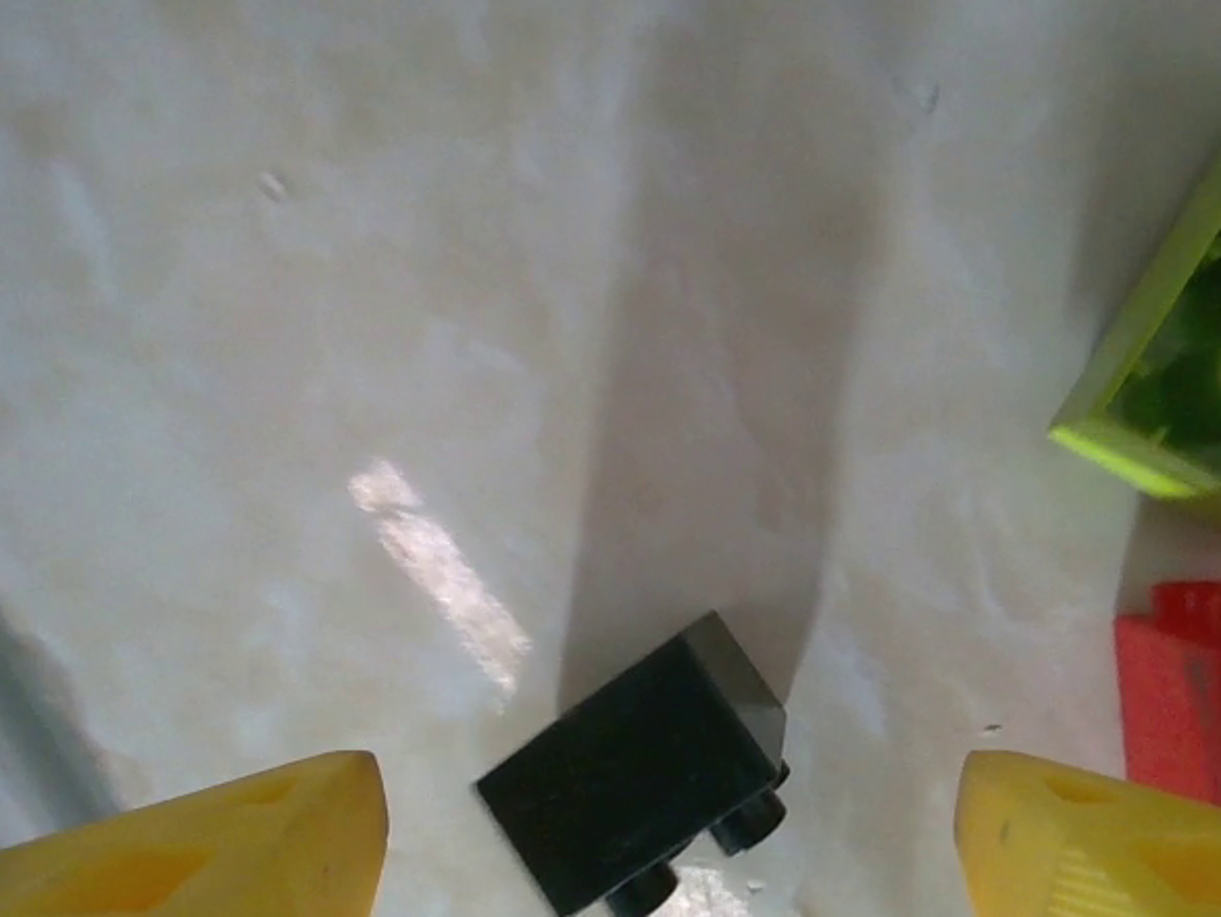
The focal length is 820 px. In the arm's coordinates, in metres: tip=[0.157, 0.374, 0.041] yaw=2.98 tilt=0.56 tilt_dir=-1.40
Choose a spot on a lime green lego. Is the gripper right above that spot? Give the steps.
Lime green lego: at (1201, 401)
Spot straight below the gripper: (672, 793)
Offset right in the picture ~ 0.062 m
Offset up in the picture ~ 0.044 m
Picture right, in the arm's axes = (cos(yaw), sin(yaw)) = (cos(2.98), sin(2.98)) = (-0.987, 0.161)
Picture up, in the arm's axes = (-sin(yaw), cos(yaw)) = (-0.161, -0.987)
Move = offset right * picture right + offset up * picture up = 0.062 * (-0.987, 0.161) + 0.044 * (-0.161, -0.987) = (-0.068, -0.033) m
Target = tip + move = (0.157, 0.374) + (-0.068, -0.033) = (0.089, 0.341) m
Distance to move = sqrt((-0.068)**2 + (-0.033)**2) = 0.076 m
Lined up (within 0.02 m)? 0.076 >= 0.02, so no
